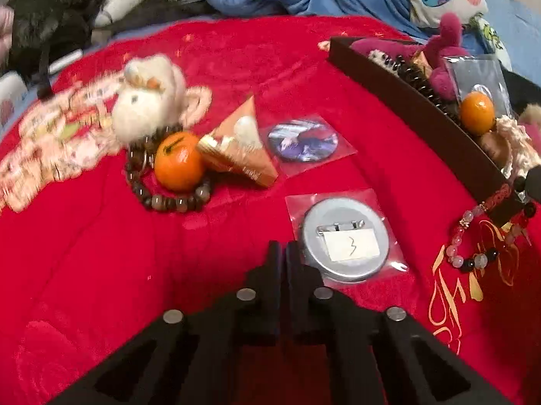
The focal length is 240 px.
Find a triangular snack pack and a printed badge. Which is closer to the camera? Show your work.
Triangular snack pack: pixel (242, 148), depth ≈ 13.4 cm
Printed badge: pixel (303, 143), depth ≈ 17.8 cm
Comparison: 13.4 < 17.8
Answer: triangular snack pack
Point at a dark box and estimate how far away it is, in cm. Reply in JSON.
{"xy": [414, 103], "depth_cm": 19.7}
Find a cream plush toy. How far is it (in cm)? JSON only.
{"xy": [145, 103], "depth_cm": 14.6}
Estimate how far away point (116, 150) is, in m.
0.170
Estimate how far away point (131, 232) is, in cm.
12.5
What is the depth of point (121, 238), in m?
0.121
